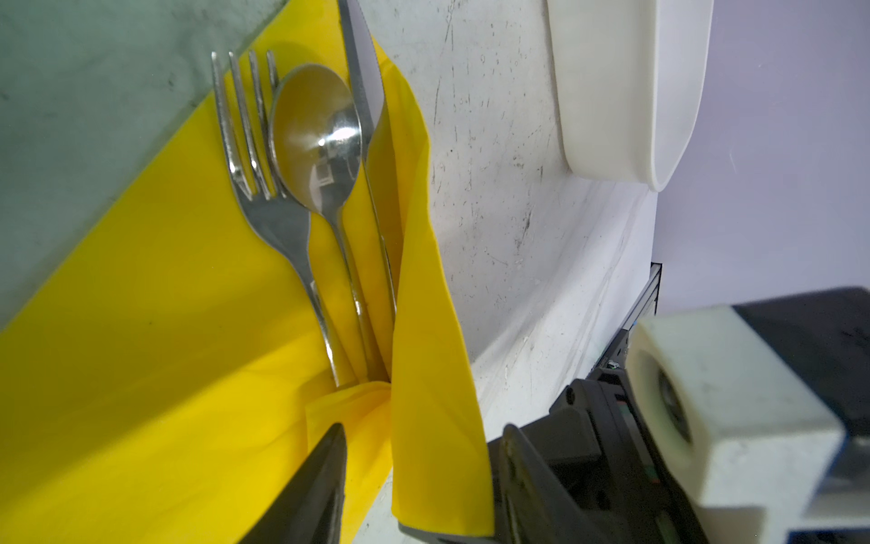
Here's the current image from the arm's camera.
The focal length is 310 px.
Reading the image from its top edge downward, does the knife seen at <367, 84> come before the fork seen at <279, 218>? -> Yes
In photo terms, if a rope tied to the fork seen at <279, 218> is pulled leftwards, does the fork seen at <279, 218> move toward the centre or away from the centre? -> Away from the centre
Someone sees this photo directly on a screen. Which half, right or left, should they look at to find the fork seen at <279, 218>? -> Left
